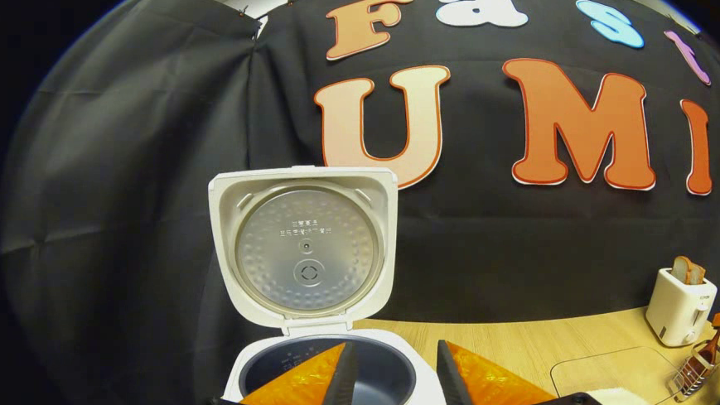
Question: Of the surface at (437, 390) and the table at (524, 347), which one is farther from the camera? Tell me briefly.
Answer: The more distant is the table at (524, 347).

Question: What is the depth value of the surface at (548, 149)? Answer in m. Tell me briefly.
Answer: The depth is 0.404 metres.

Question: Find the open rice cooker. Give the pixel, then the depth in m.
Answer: (381, 376), 0.295 metres

